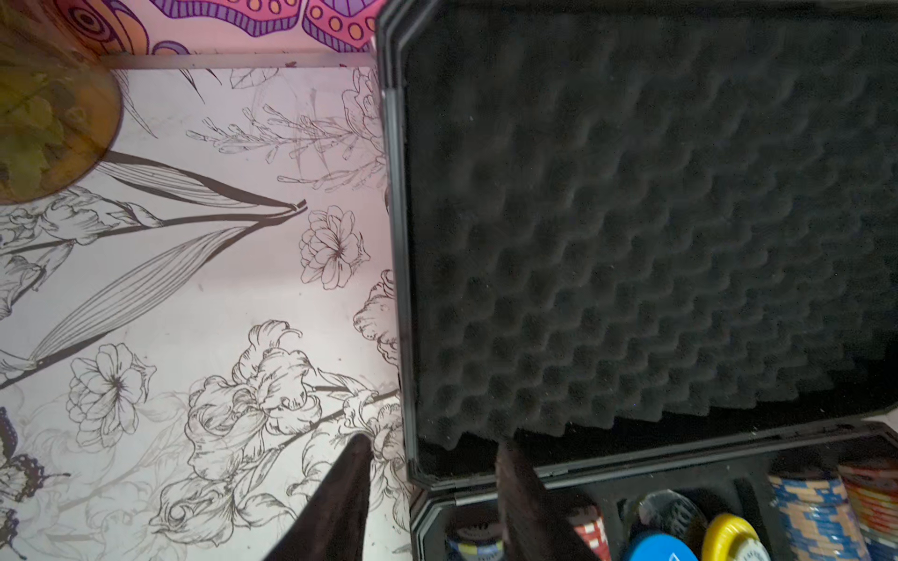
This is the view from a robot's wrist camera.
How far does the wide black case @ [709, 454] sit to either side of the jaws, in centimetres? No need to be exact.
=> right by 17 centimetres
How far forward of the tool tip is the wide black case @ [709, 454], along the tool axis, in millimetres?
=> 66 millimetres
